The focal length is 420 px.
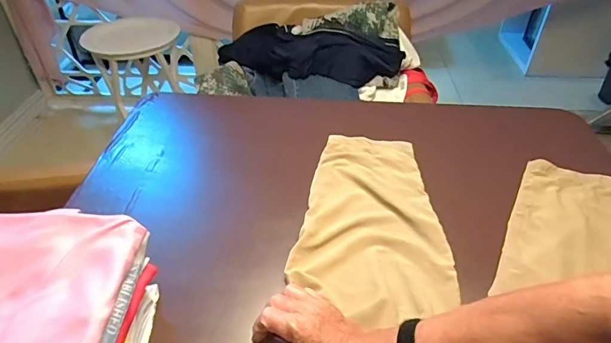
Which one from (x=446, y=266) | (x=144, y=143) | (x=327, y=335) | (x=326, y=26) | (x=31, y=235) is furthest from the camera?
(x=326, y=26)

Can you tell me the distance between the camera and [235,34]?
60.54 inches

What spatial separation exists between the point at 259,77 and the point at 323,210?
0.753 meters

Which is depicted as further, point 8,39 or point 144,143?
point 8,39

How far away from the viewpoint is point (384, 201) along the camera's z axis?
69.9 centimetres

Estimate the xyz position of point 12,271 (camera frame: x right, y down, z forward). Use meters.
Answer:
(-0.333, 0.114, 0.477)

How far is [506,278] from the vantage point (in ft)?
1.891

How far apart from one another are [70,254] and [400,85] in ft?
3.465

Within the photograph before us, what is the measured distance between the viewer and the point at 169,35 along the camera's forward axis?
6.069 ft

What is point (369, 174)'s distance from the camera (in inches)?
29.70

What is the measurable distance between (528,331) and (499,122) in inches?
26.60

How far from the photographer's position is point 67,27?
224.0 cm

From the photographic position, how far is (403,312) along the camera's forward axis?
536mm

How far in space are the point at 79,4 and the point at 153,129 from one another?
5.572 ft

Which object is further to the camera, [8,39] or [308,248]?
[8,39]

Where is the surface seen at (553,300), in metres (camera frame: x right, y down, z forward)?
(0.206, 0.108, 0.348)

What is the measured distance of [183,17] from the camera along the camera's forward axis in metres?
2.107

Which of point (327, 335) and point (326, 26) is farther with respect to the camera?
point (326, 26)

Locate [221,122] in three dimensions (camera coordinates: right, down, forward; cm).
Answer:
(-18.6, -10.8, 92.7)

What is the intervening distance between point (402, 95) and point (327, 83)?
9.42 inches

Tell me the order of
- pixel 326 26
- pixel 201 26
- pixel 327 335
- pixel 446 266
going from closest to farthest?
pixel 327 335
pixel 446 266
pixel 326 26
pixel 201 26

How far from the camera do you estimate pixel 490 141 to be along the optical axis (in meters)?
0.952
